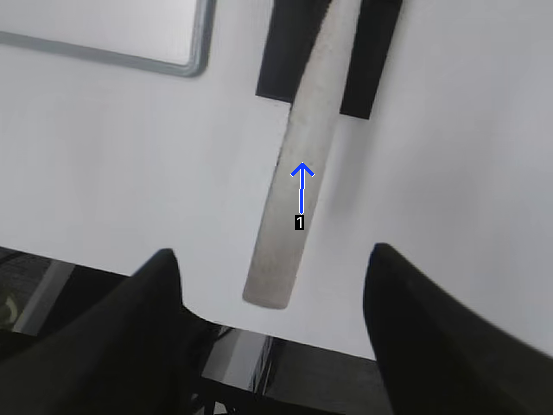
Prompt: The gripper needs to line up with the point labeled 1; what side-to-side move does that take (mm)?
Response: 11 to the right

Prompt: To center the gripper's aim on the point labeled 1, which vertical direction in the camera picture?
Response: up

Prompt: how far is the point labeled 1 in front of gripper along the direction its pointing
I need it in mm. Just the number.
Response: 43

